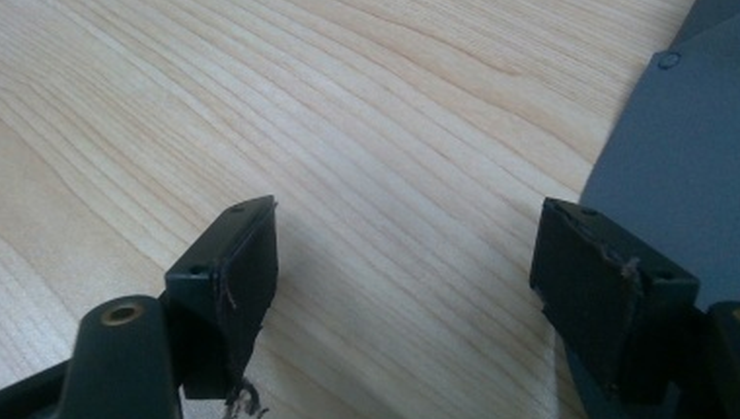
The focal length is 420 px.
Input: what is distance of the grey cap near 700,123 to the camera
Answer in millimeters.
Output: In camera coordinates, the grey cap near 700,123 has a depth of 115mm.
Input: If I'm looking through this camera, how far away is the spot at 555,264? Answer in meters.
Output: The distance between the lens and the spot at 555,264 is 0.085m.
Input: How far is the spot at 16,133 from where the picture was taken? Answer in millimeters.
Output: The estimated depth of the spot at 16,133 from the camera is 129mm.
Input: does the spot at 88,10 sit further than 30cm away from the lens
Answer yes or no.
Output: no
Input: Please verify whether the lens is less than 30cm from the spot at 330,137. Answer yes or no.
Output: yes
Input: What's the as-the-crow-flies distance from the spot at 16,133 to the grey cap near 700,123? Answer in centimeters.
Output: The distance separating the spot at 16,133 and the grey cap near 700,123 is roughly 20.0cm.
